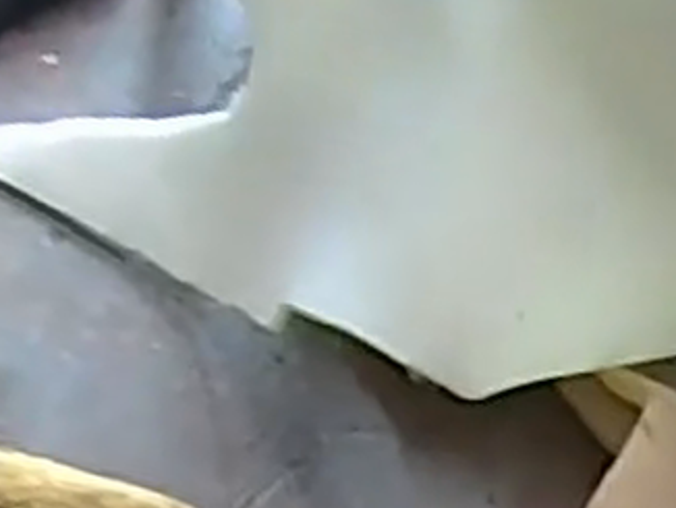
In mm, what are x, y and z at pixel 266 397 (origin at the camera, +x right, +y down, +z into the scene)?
(-37, 75, 836)

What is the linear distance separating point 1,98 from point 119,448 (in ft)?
0.865

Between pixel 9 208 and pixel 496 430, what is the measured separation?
302mm

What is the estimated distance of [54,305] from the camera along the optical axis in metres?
0.863

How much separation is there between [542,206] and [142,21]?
36.6 centimetres

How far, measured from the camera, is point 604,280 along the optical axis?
0.762 meters

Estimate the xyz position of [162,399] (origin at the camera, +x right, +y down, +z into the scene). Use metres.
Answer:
(-0.090, 0.075, 0.829)

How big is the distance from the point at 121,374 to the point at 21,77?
23.5 centimetres

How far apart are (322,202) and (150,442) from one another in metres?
0.150

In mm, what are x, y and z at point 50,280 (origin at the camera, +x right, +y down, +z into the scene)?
(-155, 15, 873)

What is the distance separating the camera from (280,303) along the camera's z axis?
31.02 inches

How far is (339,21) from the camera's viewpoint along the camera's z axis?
2.697 ft

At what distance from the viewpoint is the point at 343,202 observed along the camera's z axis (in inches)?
31.22

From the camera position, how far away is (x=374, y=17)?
2.650 feet

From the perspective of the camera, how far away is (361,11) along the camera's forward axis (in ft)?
2.668

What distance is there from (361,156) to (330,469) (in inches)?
6.30

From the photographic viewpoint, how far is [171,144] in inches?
34.89

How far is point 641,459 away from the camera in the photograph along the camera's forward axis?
2.366 ft
